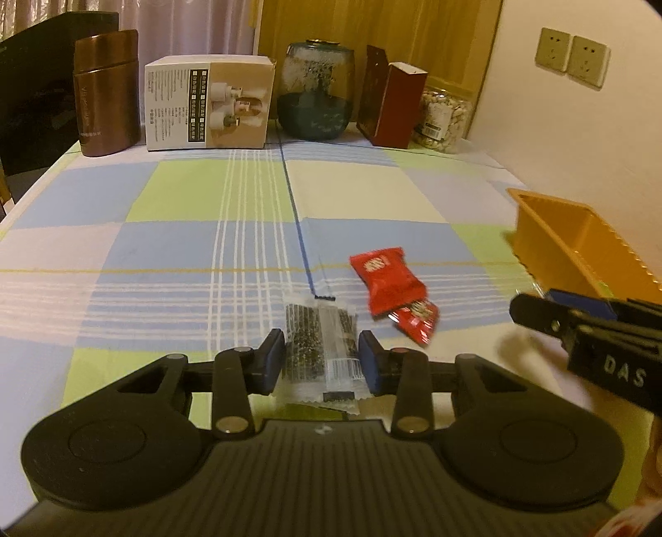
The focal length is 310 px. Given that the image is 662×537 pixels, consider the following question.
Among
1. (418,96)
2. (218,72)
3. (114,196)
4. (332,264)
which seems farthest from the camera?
(418,96)

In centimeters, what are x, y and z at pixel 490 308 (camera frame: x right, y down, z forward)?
(14.7, 4.1, 24.2)

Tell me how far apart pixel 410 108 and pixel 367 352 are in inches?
18.34

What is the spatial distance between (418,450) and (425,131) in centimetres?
58.4

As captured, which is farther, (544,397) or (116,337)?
(116,337)

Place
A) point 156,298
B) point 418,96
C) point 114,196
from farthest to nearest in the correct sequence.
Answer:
point 418,96, point 114,196, point 156,298

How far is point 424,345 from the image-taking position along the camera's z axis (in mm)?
206

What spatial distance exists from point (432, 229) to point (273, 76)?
291 mm

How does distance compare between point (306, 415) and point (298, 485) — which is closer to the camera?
point (298, 485)

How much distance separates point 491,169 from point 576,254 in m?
0.261

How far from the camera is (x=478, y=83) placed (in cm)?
56.8

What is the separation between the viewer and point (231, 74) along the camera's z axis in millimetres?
349

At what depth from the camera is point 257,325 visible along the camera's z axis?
0.205 m

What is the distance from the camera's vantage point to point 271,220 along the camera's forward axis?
0.987ft

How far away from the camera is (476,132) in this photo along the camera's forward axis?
2.089 ft

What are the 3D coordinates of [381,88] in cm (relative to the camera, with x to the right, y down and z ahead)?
(9.6, -28.5, 44.5)

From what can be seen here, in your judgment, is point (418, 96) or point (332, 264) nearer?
point (332, 264)

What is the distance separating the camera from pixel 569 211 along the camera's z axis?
31.6 cm

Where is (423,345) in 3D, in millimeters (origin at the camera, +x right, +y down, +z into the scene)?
(72, 60, 207)

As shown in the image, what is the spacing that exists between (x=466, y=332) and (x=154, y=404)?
221 mm

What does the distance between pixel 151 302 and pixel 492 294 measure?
289 millimetres

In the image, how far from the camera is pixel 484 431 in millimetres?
53

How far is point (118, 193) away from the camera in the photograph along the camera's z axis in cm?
29.9
